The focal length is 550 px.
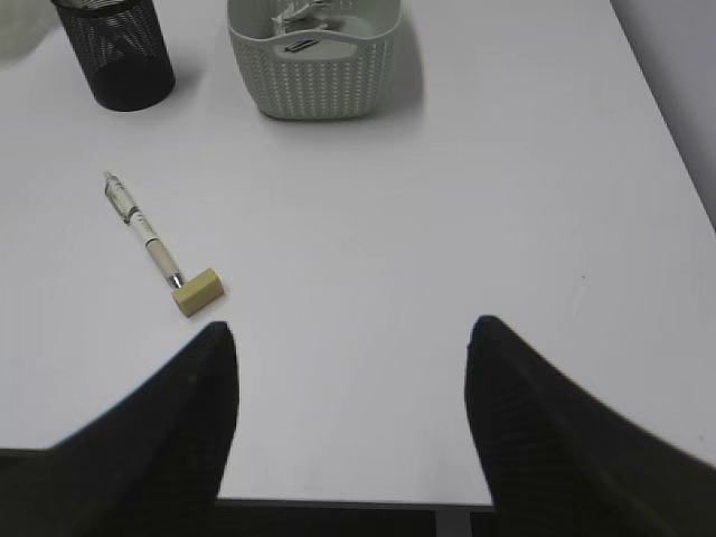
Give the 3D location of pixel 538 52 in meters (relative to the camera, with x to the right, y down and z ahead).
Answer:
(0.183, -0.201, 0.566)

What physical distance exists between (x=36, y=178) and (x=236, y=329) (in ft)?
0.754

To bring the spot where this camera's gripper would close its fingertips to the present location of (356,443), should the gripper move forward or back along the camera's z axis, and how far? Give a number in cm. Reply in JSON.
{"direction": "forward", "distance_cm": 20.8}

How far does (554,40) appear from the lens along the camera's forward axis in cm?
57.8

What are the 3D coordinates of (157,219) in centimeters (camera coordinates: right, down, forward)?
(-15.9, -2.2, 43.1)

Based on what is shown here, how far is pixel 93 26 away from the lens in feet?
1.470

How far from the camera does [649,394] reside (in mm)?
349

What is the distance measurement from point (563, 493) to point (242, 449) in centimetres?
28.4

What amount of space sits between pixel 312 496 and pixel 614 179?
344 millimetres

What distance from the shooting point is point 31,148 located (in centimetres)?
47.7

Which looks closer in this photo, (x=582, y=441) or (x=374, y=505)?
(x=582, y=441)

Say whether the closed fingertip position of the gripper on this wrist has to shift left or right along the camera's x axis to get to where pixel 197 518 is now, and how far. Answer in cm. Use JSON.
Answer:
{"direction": "left", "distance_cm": 2.7}

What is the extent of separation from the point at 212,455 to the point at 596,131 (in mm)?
482

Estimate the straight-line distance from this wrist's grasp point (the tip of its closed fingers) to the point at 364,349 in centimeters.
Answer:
24.8

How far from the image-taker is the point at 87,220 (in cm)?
43.0

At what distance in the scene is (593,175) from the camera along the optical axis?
0.463 m

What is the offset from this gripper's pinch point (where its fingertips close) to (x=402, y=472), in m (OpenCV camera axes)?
(0.025, 0.104, 0.198)

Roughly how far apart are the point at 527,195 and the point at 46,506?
432mm

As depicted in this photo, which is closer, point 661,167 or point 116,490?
point 116,490

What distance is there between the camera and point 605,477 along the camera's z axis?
6.5 cm

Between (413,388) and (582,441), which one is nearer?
(582,441)

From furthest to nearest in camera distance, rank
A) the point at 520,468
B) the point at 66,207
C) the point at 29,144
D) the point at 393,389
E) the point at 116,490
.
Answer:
the point at 29,144 → the point at 66,207 → the point at 393,389 → the point at 520,468 → the point at 116,490

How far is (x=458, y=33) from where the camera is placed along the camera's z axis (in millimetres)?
586

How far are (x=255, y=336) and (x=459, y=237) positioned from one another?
17.0cm

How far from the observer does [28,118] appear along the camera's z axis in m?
0.500

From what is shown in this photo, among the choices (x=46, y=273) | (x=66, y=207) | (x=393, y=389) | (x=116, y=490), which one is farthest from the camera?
(x=66, y=207)

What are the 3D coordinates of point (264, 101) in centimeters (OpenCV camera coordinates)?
(-8.3, -12.7, 47.7)
